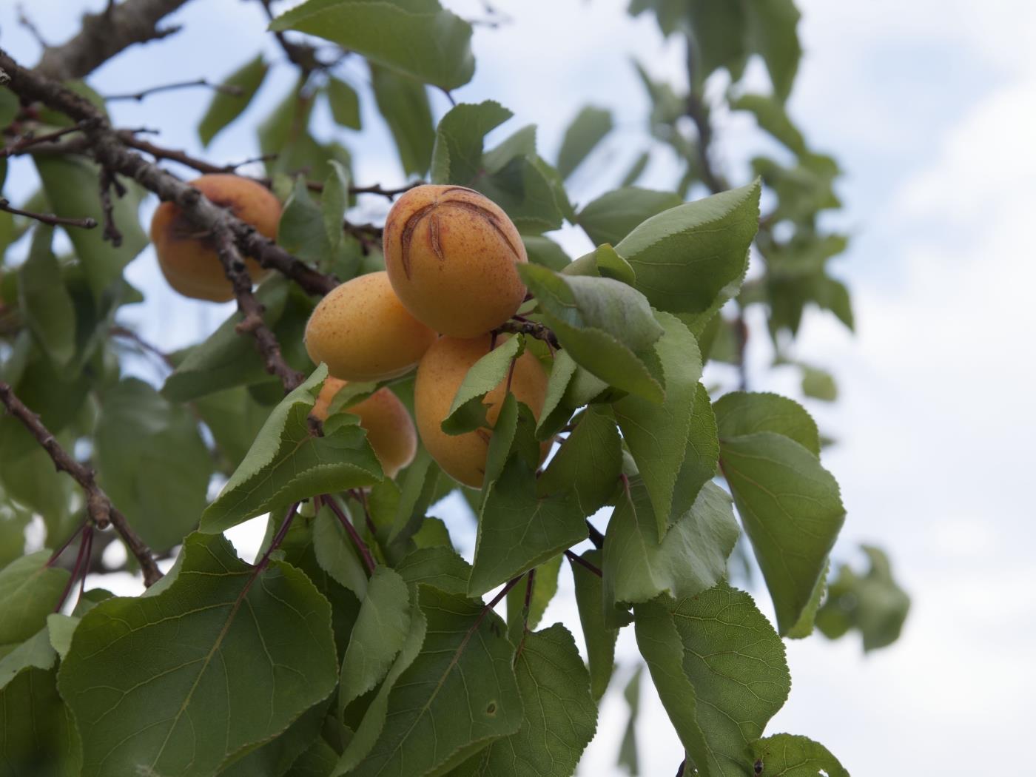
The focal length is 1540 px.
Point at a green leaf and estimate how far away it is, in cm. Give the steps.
Position in the image: (673, 427)
Edges: (660, 539), (675, 317)
Apparent span = sqrt((675 - 660)**2 + (539 - 317)**2) = 223 px
Physical span ~ 6.6 cm
Depth = focal length * physical span / apparent span = 1540 * 6.6 / 223 = 45.6 cm
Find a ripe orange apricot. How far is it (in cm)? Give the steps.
Position in the image: (453, 259)
Edges: (409, 191), (497, 325)
Apparent span = sqrt((497 - 409)**2 + (325 - 191)**2) = 160 px
Physical span ~ 5.2 cm
Depth = focal length * physical span / apparent span = 1540 * 5.2 / 160 = 50.0 cm
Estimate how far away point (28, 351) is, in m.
0.77
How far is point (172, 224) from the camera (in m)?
0.73
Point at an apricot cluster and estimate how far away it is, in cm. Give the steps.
Position in the image: (428, 324)
Edges: (393, 473), (455, 188)
Apparent span = sqrt((455 - 393)**2 + (473 - 188)**2) = 292 px
Physical span ~ 9.6 cm
Depth = focal length * physical span / apparent span = 1540 * 9.6 / 292 = 50.6 cm
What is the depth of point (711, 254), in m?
0.50
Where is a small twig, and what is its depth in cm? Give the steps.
Position in the image: (254, 311)
Edges: (217, 230), (289, 390)
Apparent span = sqrt((289 - 217)**2 + (390 - 230)**2) = 175 px
Physical span ~ 6.8 cm
Depth = focal length * physical span / apparent span = 1540 * 6.8 / 175 = 59.8 cm
